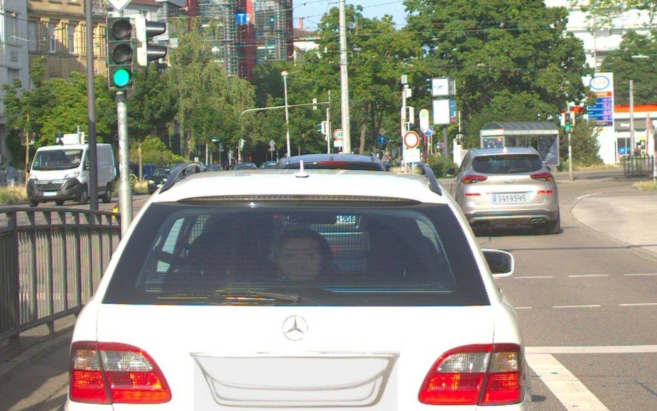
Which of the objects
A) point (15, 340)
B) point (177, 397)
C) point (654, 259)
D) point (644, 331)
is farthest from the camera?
point (654, 259)

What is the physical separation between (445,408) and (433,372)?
130 mm

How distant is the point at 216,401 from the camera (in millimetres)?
5978

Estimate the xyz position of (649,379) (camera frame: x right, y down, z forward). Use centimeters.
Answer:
(221, 119, 1232)

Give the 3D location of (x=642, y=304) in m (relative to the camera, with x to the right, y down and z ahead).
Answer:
(3.24, 1.01, 18.49)

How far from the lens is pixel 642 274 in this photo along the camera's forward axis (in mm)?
22189

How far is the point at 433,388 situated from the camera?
5.96 meters

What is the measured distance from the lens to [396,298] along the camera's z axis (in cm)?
687

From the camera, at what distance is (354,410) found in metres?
6.15

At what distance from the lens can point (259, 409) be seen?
19.9 ft

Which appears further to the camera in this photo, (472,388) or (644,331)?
(644,331)

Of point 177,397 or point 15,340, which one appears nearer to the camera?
point 177,397

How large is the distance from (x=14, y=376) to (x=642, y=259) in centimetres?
1569

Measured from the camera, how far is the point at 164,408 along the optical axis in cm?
602

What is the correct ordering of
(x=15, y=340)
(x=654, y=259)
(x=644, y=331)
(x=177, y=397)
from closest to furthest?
(x=177, y=397) < (x=15, y=340) < (x=644, y=331) < (x=654, y=259)

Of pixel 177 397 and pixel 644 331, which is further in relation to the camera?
pixel 644 331

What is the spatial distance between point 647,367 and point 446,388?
23.9 feet

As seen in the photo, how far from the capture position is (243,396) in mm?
6199

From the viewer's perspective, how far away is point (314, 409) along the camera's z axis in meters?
6.14

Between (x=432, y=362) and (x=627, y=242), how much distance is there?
23.9 m

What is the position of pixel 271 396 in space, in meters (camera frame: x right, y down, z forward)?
(-0.20, 0.64, 6.11)

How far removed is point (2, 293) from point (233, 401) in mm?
5647

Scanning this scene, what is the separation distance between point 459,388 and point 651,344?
8835mm
